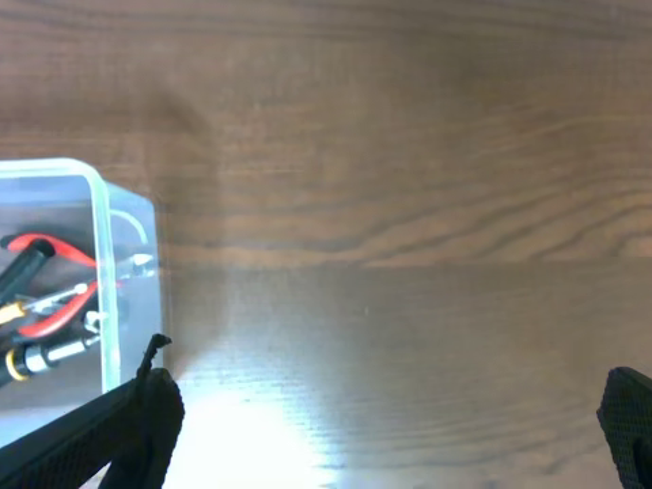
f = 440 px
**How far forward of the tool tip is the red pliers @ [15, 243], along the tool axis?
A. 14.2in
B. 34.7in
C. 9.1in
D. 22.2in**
C

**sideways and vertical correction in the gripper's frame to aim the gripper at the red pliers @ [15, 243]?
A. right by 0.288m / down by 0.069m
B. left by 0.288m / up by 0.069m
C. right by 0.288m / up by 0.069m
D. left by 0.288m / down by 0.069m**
D

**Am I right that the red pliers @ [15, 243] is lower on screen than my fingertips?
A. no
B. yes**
A

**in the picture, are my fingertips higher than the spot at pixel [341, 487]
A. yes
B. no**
A

